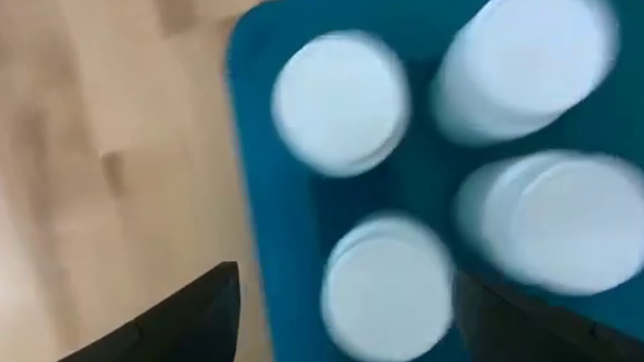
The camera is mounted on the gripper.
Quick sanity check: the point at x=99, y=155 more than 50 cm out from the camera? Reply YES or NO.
NO
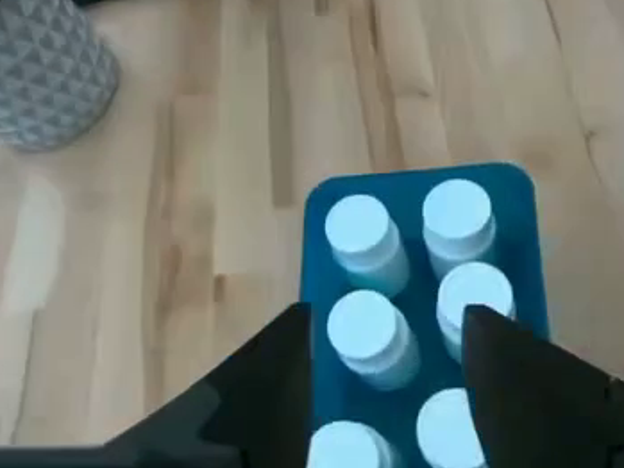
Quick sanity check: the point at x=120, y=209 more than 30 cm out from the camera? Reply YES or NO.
YES
